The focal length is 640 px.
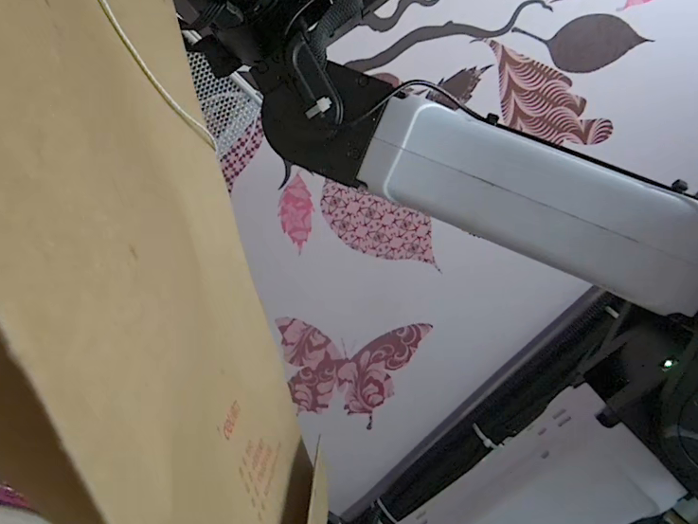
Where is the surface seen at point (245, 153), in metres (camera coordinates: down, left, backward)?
(-0.101, 0.104, -0.633)

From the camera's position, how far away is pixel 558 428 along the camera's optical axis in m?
0.43

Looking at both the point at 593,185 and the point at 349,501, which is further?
the point at 349,501

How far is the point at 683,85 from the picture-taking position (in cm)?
74.2

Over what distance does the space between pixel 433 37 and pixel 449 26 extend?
1.6 cm

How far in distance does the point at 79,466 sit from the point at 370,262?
656 mm

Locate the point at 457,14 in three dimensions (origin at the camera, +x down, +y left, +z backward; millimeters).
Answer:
(-214, -90, -639)

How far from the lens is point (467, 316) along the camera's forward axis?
796mm

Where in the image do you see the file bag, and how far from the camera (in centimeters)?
[20, 135], 8.1 centimeters

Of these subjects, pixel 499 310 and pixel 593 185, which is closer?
pixel 593 185

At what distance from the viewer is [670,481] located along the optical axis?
39.1cm

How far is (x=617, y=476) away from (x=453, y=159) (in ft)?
0.58

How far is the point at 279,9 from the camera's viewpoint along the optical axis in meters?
0.34

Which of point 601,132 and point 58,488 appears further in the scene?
point 601,132

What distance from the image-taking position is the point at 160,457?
10.5cm

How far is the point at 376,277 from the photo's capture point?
740mm

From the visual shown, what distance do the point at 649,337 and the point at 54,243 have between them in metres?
0.38

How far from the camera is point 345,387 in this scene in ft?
2.60
